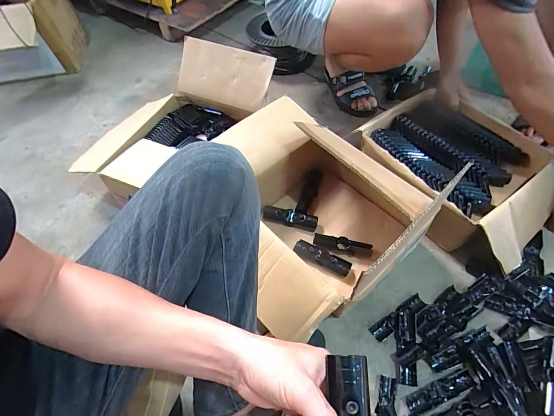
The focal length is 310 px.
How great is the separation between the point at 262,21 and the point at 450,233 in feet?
3.047

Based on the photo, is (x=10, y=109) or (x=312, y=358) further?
(x=10, y=109)

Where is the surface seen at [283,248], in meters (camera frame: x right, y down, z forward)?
(0.012, 0.076, 0.563)

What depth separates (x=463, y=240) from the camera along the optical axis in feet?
2.018

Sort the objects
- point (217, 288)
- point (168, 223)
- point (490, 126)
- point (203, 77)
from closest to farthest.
1. point (168, 223)
2. point (217, 288)
3. point (490, 126)
4. point (203, 77)

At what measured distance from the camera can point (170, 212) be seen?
35.3 cm

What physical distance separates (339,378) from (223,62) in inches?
30.93

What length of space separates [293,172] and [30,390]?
60.1 centimetres

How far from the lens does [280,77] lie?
1.101 m

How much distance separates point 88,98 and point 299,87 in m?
0.773

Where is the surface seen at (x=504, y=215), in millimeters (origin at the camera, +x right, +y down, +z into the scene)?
(434, 15, 565)

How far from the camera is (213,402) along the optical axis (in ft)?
1.454

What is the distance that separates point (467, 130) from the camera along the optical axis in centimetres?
74.3

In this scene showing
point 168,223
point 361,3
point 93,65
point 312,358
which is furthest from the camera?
point 93,65

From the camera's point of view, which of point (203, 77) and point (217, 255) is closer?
point (217, 255)

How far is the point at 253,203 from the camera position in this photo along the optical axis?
0.394m

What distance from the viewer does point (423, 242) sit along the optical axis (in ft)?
2.248

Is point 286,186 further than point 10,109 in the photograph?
No

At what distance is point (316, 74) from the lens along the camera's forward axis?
108.1 centimetres

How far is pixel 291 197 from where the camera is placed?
2.675 feet

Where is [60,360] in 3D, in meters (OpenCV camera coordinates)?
(-0.233, 0.165, 0.333)

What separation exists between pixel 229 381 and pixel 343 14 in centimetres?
69.4

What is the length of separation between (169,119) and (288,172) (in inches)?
14.44
